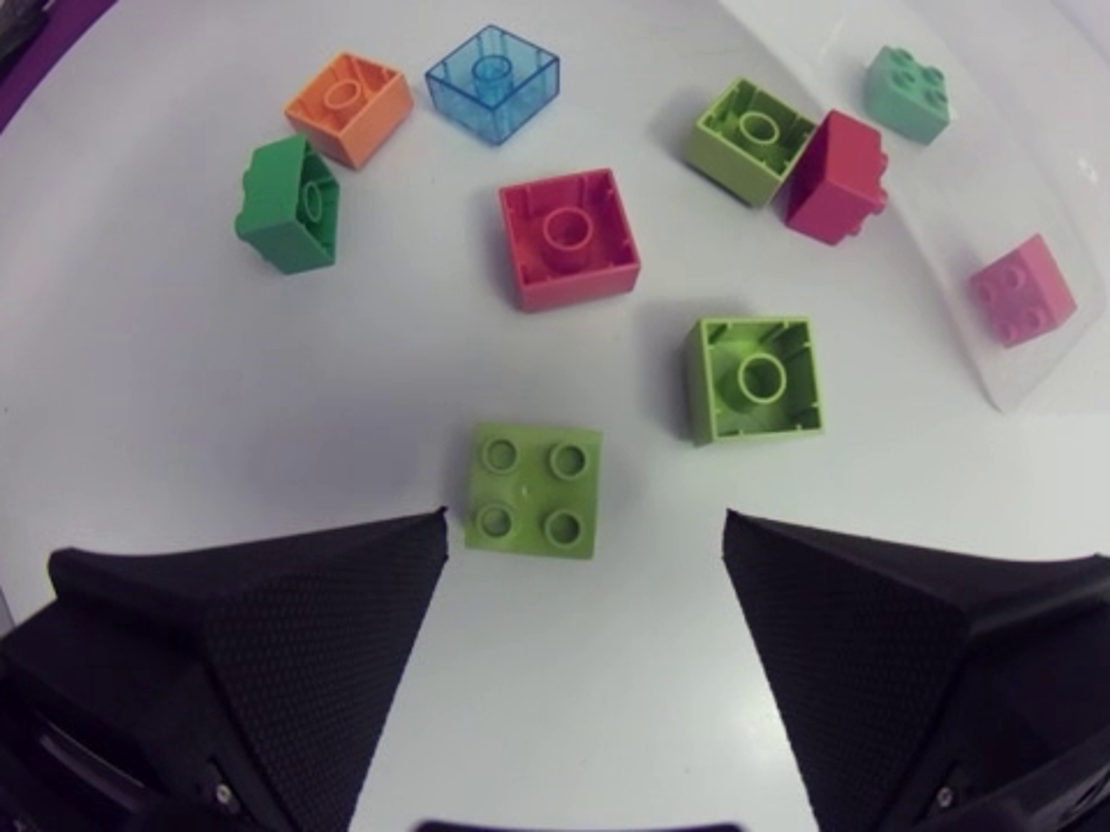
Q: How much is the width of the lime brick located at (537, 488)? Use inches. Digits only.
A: 1.2
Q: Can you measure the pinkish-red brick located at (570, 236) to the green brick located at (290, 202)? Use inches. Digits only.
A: 3.2
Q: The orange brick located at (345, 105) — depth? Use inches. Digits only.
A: 5.5
